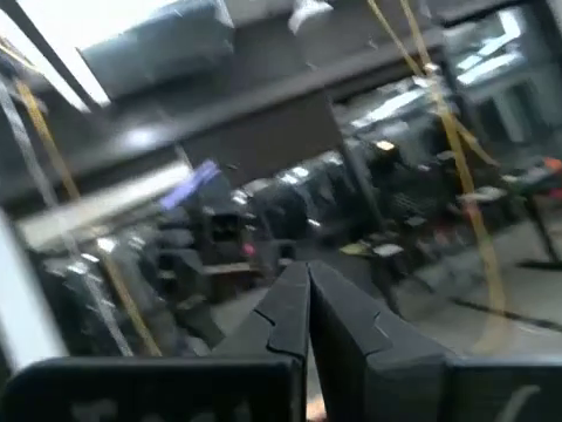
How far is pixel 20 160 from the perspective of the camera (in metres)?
3.396

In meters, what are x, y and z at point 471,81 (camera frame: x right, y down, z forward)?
(2.040, -1.389, 4.053)

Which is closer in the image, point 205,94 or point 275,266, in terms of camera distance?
point 275,266

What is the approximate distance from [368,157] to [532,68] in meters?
2.172

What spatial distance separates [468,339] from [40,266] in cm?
362.0

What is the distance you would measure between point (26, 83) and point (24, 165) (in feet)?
2.394

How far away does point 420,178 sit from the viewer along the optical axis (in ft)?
8.367

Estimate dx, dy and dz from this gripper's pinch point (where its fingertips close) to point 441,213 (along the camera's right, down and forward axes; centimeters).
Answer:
(107.3, 0.1, 244.1)

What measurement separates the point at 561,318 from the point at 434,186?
3.684 ft

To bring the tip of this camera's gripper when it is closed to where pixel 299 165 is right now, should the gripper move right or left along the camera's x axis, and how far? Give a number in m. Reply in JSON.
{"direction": "right", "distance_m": 0.170}

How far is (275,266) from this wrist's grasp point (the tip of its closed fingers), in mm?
433

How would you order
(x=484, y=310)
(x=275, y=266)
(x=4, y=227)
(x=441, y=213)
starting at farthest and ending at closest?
(x=4, y=227)
(x=484, y=310)
(x=441, y=213)
(x=275, y=266)

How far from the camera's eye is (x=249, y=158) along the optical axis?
3.689 m

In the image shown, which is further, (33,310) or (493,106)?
(493,106)

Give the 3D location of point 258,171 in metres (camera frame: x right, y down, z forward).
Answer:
(-0.223, -0.383, 3.696)

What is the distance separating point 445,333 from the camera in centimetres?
282.3

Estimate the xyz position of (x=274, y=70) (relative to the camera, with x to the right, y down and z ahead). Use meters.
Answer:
(-0.064, -1.377, 3.713)

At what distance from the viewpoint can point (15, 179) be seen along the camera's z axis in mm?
3387

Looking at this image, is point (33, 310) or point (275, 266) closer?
point (275, 266)

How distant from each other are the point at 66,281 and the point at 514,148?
4767mm

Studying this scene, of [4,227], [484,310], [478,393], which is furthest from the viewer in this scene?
[4,227]

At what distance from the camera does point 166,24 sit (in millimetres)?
2966

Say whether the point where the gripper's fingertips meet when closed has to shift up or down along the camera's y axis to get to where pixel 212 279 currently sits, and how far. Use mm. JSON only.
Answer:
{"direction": "down", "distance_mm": 72}

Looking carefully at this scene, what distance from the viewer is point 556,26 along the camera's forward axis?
417.1cm

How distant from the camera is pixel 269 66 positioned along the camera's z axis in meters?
3.707

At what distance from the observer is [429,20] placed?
3933 millimetres

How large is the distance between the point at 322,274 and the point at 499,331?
2955 millimetres
